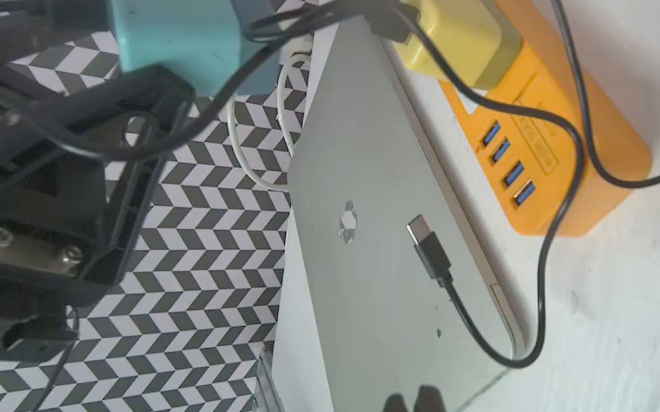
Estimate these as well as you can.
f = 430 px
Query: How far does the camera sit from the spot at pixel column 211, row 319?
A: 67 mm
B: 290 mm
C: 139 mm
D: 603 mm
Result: D: 603 mm
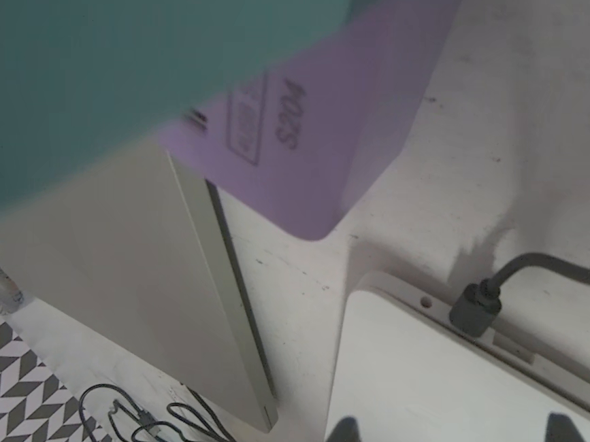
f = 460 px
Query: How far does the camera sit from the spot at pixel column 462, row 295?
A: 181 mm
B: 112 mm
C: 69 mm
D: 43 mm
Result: B: 112 mm
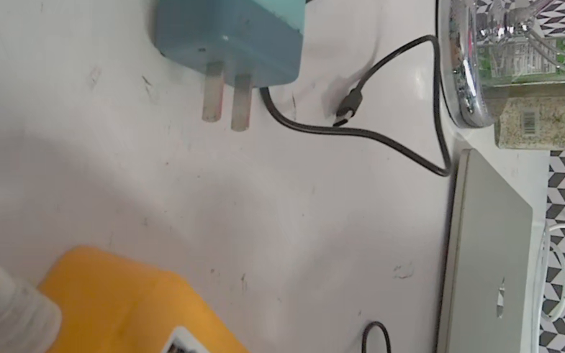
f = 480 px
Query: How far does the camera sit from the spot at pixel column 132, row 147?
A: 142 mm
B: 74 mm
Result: A: 142 mm
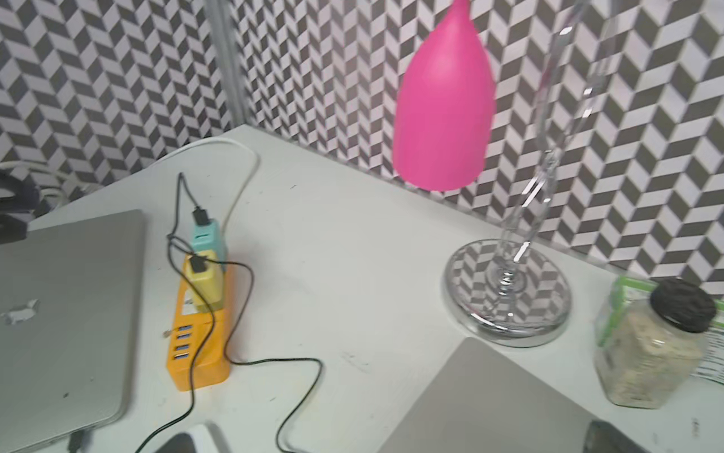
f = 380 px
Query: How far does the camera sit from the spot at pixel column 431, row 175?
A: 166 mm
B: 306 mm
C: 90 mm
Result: B: 306 mm
